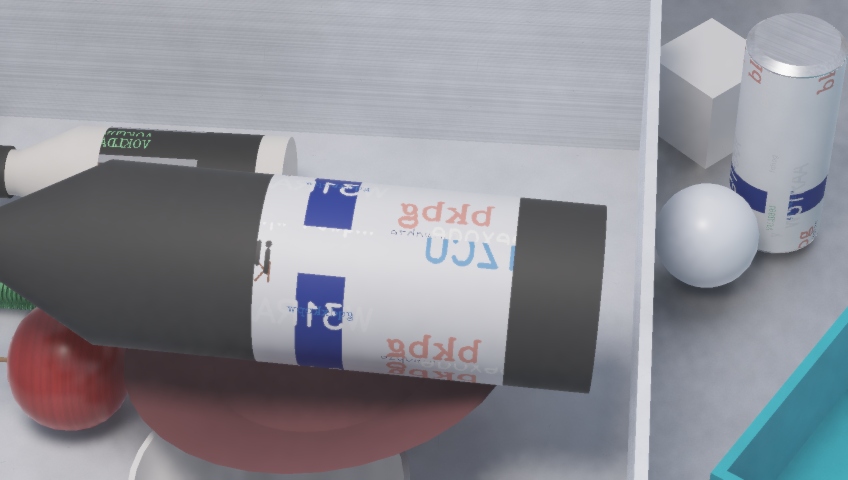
**Question:** Which is nearer to us in this shot, the can at (x=787, y=126) or the point at (x=535, y=322)?
**Answer:** The point at (x=535, y=322).

**Question:** Could you estimate how far the cube at (x=701, y=91) is from the camera, in cm?
**Answer:** 113.3cm.

**Question:** How far does the ball at (x=706, y=235) lie from the point of view of this shot, in cm?
**Answer:** 105.4cm.

**Question:** Looking at this photo, what's the depth of the point at (x=107, y=364), in cm?
**Answer:** 98.6cm.

**Question:** What's the distance to the point at (x=425, y=306) from the camera position, in cm?
**Answer:** 88.2cm.

**Question:** Estimate depth: the point at (x=476, y=113). Report lengths in cm.
**Answer:** 116.6cm.

